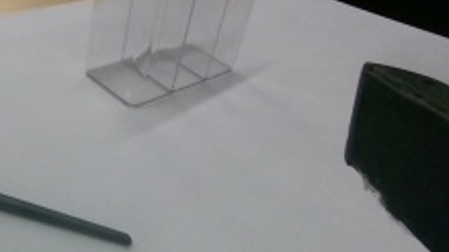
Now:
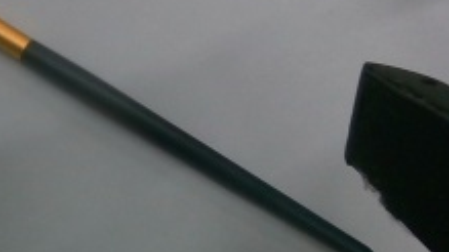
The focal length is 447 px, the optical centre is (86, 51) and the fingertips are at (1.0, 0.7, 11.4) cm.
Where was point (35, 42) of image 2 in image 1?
out of view
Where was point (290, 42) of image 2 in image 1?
[79, 155]
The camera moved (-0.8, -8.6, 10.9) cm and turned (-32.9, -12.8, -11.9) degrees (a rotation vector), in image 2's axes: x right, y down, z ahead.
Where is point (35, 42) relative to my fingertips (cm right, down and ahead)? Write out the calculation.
Same point in image 1: out of view, so can't triangulate
Depth ≈ 13.6 cm
Right of the camera = (x − centre x) × depth / focal length = (35 − 86) × 13.6 / 447 = -1.6 cm
Down from the camera = (y − centre y) × depth / focal length = (42 − 51) × 13.6 / 447 = -0.3 cm
From the fingertips = (right, down, depth) − fingertips = (-1.6, -0.3, 13.6) − (1.0, 0.7, 11.4) = (-2.6, -1.0, 2.2) cm
If I closed now, would that point be between the fingertips? no
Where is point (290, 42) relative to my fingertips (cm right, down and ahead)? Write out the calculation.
Same point in image 1: (79, 155)
Lens distortion: small
With the camera's turn undone = (79, 155) rotated by (32.9, 12.8, 11.9) degrees = (190, -102)
Parallax in y = -102 − 42 = -144 px
Pixels from centre = -102 − 51 = -153 px
Depth = (focal length × move down − pixels from centre × move ahead) / parallax = (447 × (-8.6) − (-153) × 10.9) / (-144) = (-3844.2 − (-1667.7)) / (-144) = -2176.5 / (-144) = 15.1 cm
Right of the camera = (x − centre x) × depth / focal length = (290 − 86) × 15.1 / 447 = 6.9 cm
Down from the camera = (y − centre y) × depth / focal length = (42 − 51) × 15.1 / 447 = -0.3 cm
From the fingertips = (right, down, depth) − fingertips = (6.9, -0.3, 15.1) − (1.0, 0.7, 11.4) = (5.9, -1.0, 3.7) cm
If I closed now, would that point be between the fingertips? no
